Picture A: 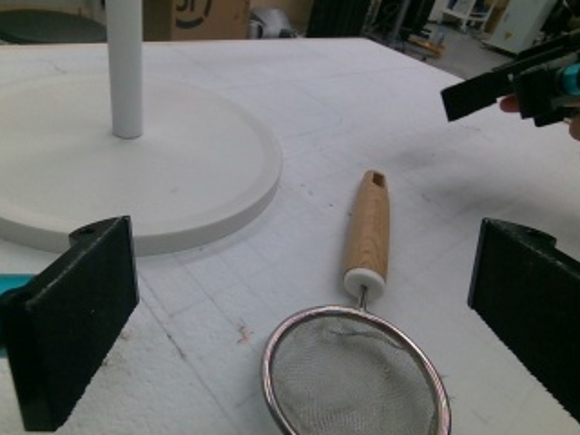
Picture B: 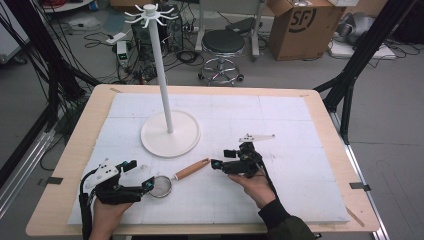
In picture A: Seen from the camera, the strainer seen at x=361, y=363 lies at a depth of 17.2 centimetres.
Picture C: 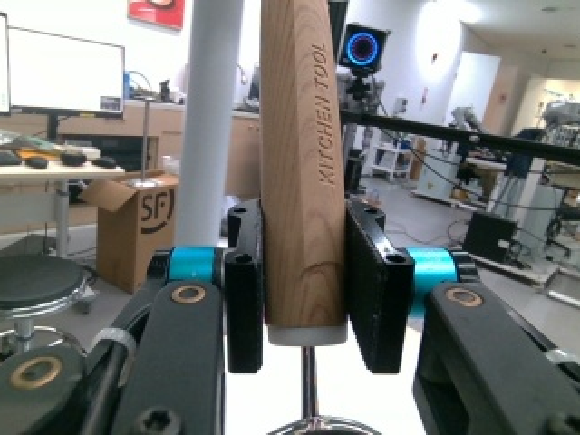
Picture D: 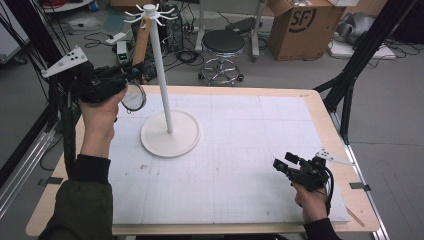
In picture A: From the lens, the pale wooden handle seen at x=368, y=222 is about 22.5 centimetres away.
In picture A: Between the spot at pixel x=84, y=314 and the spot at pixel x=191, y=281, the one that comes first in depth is the spot at pixel x=84, y=314.
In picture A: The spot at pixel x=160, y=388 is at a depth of 14.2 centimetres.
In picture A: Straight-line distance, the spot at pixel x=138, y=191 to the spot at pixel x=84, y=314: 15.5 centimetres.
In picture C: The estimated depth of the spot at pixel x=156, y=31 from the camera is 314.6 centimetres.
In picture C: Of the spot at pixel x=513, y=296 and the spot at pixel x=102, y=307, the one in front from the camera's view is the spot at pixel x=102, y=307.
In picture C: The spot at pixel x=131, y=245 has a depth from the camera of 175.3 centimetres.
